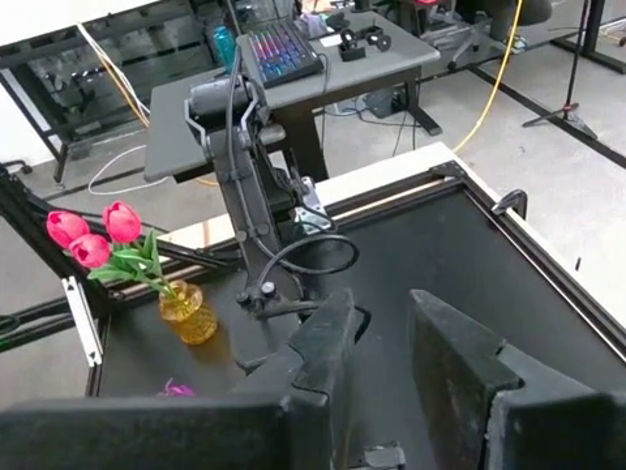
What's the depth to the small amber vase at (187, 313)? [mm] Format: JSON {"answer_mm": 676}
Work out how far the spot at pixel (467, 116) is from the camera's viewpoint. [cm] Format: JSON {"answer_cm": 267.1}
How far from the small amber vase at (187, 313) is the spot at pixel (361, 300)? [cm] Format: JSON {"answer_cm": 27.8}
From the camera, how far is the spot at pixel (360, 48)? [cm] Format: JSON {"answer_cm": 109.1}
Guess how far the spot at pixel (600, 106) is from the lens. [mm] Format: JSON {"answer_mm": 2448}
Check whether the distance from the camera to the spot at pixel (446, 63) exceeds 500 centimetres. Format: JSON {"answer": false}
